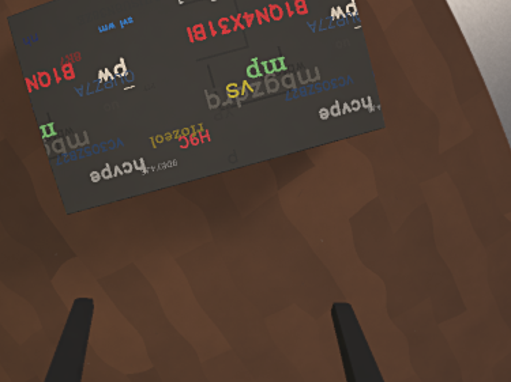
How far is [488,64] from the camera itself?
113.2 cm

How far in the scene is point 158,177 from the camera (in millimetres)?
315

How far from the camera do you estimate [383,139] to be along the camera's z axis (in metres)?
0.39

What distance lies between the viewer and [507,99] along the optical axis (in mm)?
1159

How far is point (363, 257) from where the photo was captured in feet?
1.37

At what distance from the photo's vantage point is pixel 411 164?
0.40 meters

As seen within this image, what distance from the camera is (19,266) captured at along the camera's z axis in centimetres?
38.3
